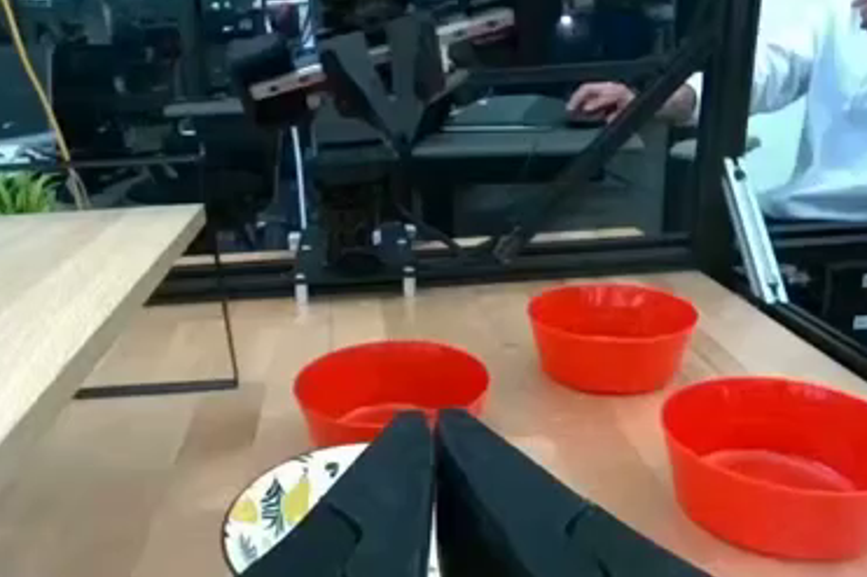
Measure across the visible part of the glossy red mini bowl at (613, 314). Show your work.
Physical span ≈ 10.2 cm
Opposite edges: (536, 338), (688, 338)
Apparent span = 688 − 536 = 152 px
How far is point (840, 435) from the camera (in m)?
0.411
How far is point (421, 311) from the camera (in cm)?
71.3
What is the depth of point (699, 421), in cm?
43.4
